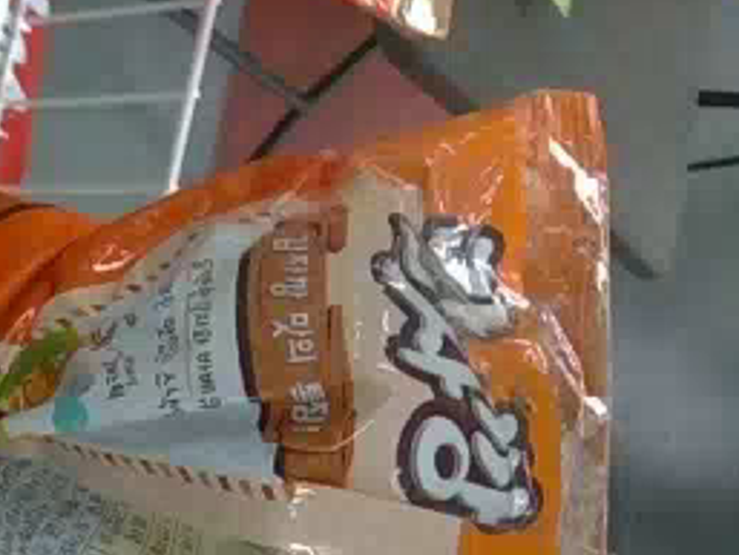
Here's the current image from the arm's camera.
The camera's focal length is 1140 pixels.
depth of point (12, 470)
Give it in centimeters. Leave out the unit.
17.2
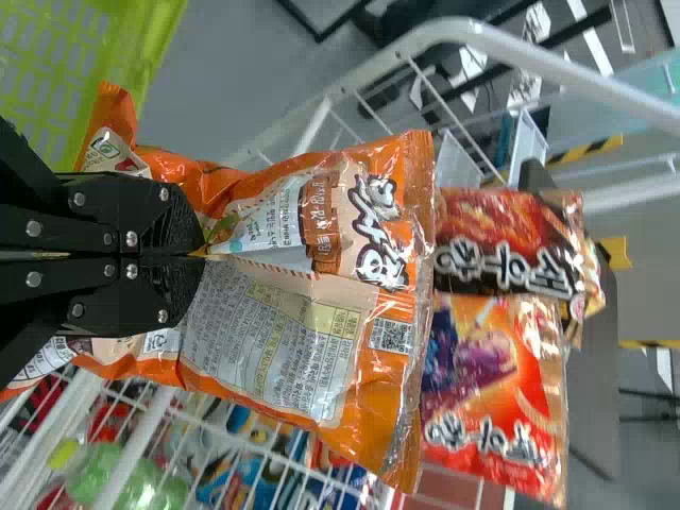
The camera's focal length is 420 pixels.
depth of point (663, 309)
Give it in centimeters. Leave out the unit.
180.0
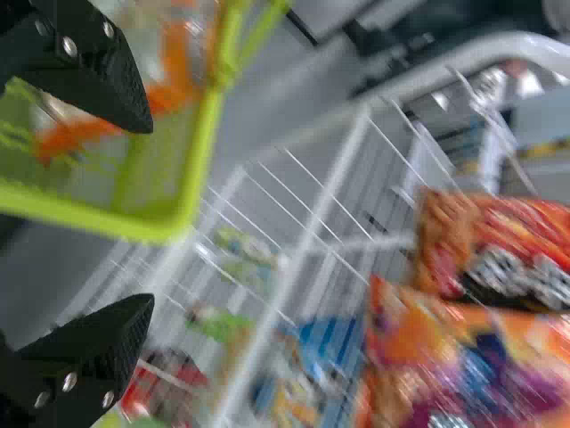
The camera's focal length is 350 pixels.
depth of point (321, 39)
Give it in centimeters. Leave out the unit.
178.9
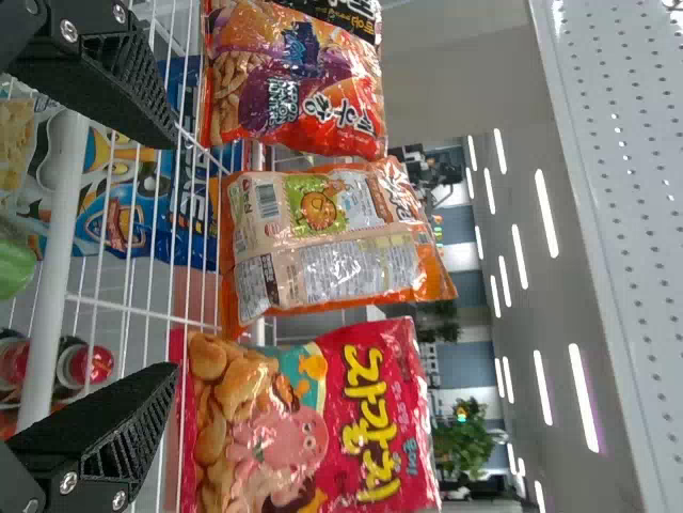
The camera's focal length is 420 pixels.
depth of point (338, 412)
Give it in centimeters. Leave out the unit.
35.6
